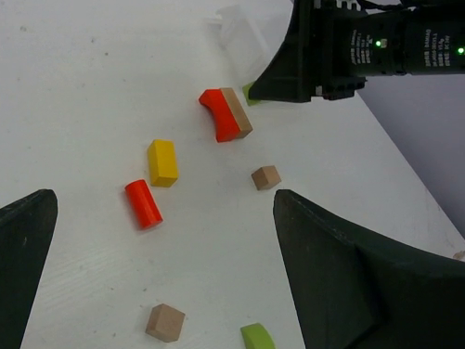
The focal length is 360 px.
To get the yellow block at 161,151 more centred, should the arm rotate the camera a bit left? -> yes
Sorting the brown cube at 166,321 and the red cylinder at 139,194 by pixel row counted from the top, smallest first, which ends up first in the list: the brown cube at 166,321 or the red cylinder at 139,194? -> the red cylinder
If the robot was trying to centre the yellow block at 161,151, did its aim overshoot to the left? -> no
If something struck the red cylinder at 139,194 on its left as seen in the photo, would the red cylinder at 139,194 move toward the edge or the middle of the frame? -> the middle
Is it false that the red cylinder at 139,194 sits left of the photo's centre? -> no
